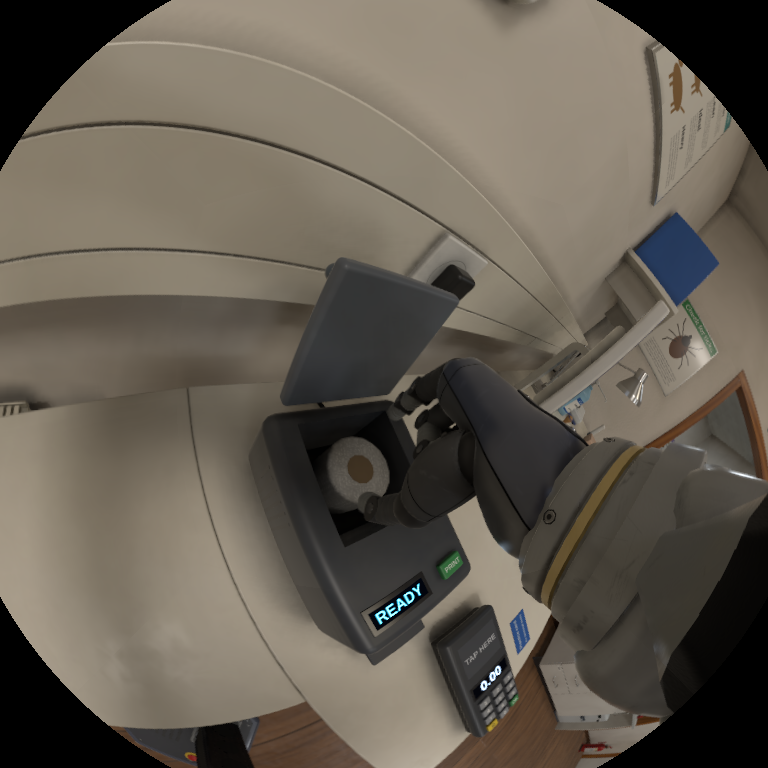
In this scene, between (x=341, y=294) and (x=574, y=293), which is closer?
(x=341, y=294)

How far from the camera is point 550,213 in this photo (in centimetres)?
32.5

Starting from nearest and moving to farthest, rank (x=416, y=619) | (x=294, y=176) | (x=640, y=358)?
(x=294, y=176), (x=416, y=619), (x=640, y=358)

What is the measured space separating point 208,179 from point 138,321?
22.6cm

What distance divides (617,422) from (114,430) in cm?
214.5

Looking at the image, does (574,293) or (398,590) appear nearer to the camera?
(398,590)

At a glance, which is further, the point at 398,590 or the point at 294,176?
the point at 398,590

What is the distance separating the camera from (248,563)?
187 millimetres

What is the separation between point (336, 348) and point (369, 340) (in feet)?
0.078

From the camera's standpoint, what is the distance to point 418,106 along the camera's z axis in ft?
0.467

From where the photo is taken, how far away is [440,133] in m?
0.174

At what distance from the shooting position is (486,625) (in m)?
0.232

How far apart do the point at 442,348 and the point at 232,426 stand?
53.6cm

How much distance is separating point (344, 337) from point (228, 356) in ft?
0.936

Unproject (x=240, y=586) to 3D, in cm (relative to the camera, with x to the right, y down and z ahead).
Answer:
(-13.3, 18.8, 16.9)

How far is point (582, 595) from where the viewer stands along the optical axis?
0.031 m

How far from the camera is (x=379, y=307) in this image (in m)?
0.154

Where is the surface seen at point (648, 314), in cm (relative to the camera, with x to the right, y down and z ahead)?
(35.8, -9.4, 22.0)

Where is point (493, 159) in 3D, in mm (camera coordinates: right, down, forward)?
(130, -266, 215)

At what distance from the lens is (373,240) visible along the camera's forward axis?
196 millimetres

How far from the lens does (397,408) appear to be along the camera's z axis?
204mm

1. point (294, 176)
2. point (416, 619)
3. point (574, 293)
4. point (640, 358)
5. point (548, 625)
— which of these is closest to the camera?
point (294, 176)

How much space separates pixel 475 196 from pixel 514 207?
188 millimetres
